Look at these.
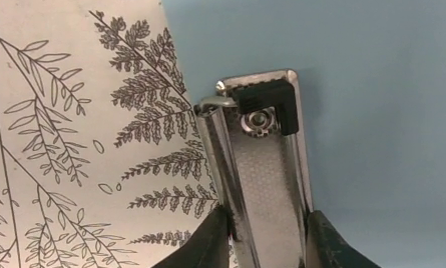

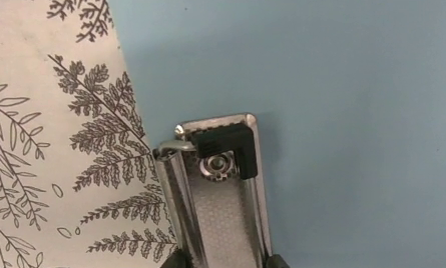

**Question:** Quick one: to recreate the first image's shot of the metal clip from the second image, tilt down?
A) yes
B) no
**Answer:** A) yes

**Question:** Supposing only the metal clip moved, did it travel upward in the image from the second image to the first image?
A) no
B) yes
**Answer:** B) yes

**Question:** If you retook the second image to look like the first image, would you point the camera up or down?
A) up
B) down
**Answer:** B) down

